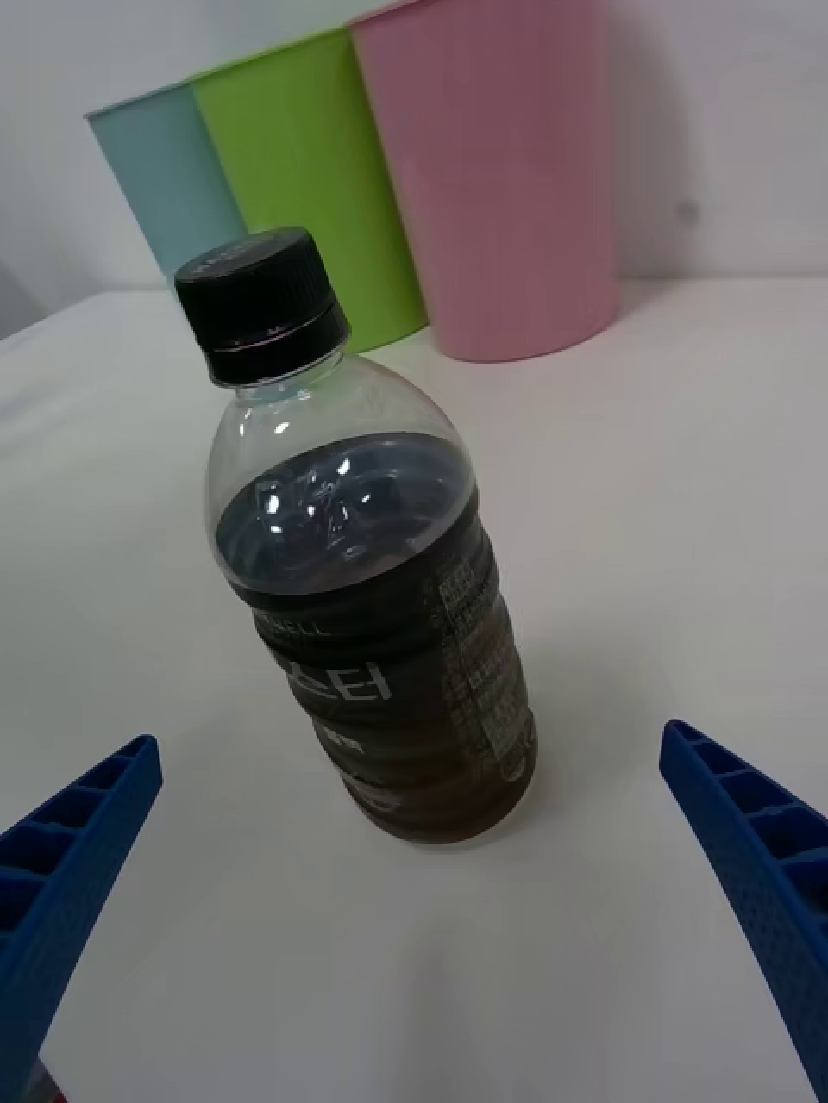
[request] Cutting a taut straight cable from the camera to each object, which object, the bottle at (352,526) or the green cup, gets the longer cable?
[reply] The green cup
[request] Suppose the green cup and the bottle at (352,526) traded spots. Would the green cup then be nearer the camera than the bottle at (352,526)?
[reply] Yes
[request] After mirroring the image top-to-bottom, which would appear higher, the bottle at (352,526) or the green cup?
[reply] The bottle
